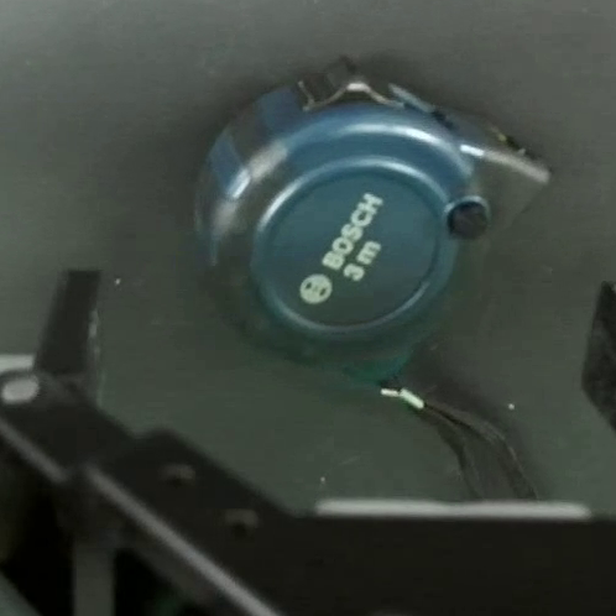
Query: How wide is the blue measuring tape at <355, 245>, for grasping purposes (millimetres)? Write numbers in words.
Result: sixty millimetres
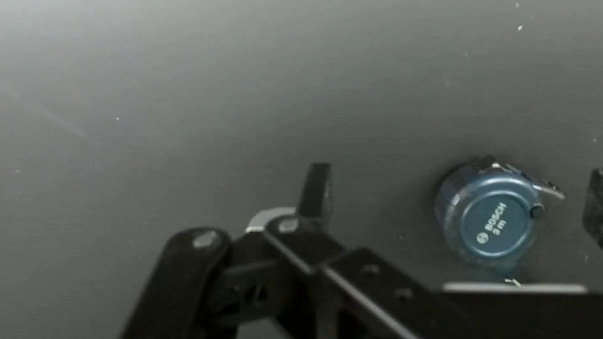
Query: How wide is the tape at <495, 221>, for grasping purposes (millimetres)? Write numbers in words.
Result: sixty-one millimetres
